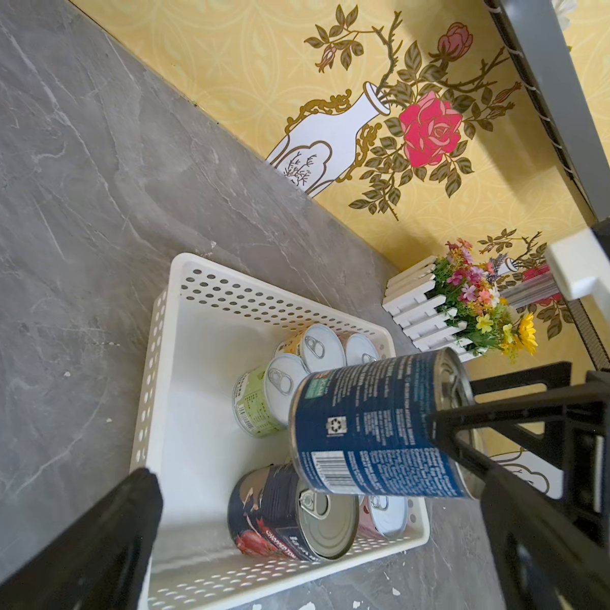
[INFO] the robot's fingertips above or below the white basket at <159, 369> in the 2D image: Below
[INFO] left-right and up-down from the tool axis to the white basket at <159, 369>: Left by 121mm and down by 79mm
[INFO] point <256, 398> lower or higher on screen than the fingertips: Higher
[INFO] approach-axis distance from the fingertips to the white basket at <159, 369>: 149mm
